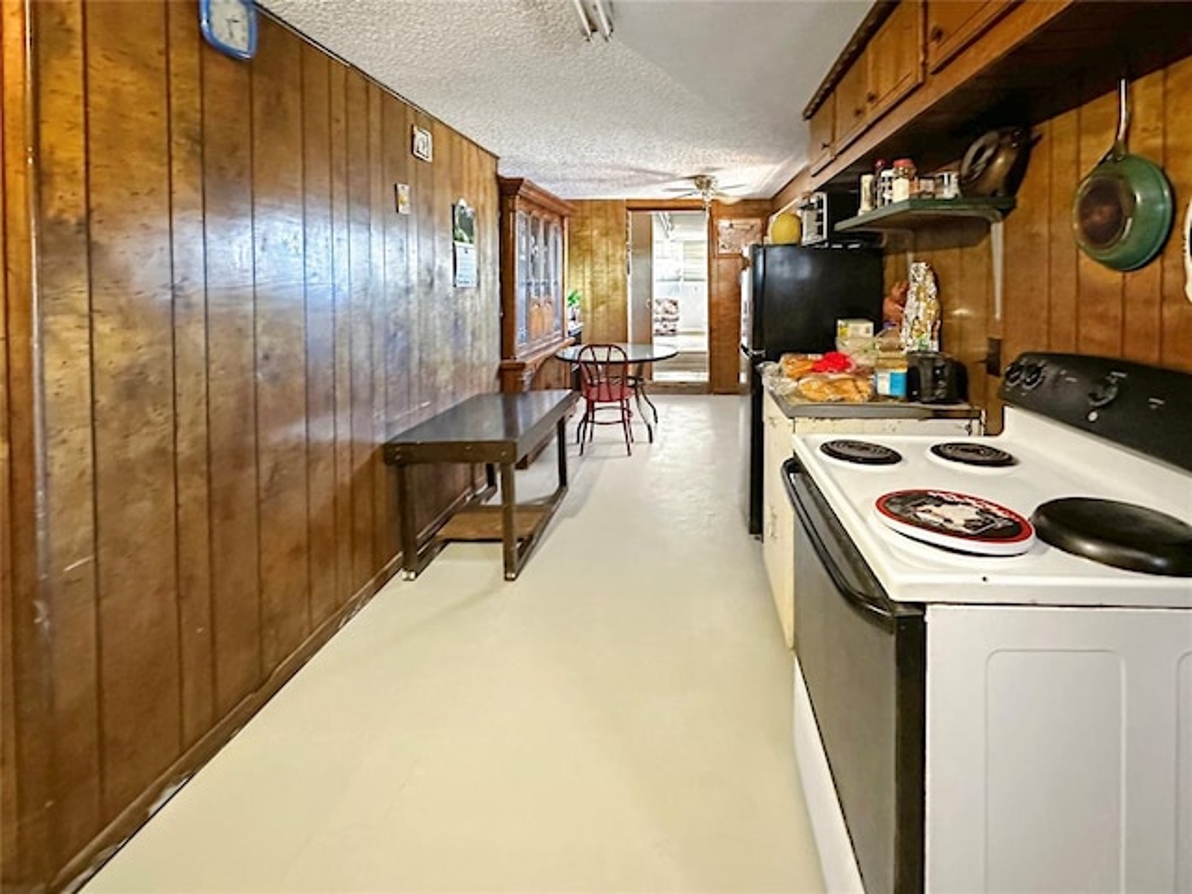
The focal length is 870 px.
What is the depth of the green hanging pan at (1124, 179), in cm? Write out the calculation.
Opposite edges: (1123, 78), (1131, 271)
Real size: about 37.3 cm
Size in pixels = sqrt((1131 - 1123)^2 + (271 - 78)^2) = 193 px
Distance from the camera = focal length * real size / size in pixels = 870 * 37.3 / 193 = 168.1 cm
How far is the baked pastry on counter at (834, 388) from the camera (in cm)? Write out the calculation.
Opposite edges: (796, 389), (872, 389)
Real size: about 26.0 cm
Size in pixels = 872 - 796 = 76 px
Distance from the camera = focal length * real size / size in pixels = 870 * 26.0 / 76 = 297.6 cm
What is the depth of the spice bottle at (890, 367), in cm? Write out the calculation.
Opposite edges: (893, 326), (889, 398)
Real size: about 24.4 cm
Size in pixels = sqrt((893 - 889)^2 + (398 - 326)^2) = 72 px
Distance from the camera = focal length * real size / size in pixels = 870 * 24.4 / 72 = 294.8 cm
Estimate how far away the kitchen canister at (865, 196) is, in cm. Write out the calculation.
Opposite edges: (866, 173), (865, 213)
Real size: about 14.5 cm
Size in pixels = sqrt((866 - 865)^2 + (213 - 173)^2) = 40 px
Distance from the camera = focal length * real size / size in pixels = 870 * 14.5 / 40 = 315.4 cm
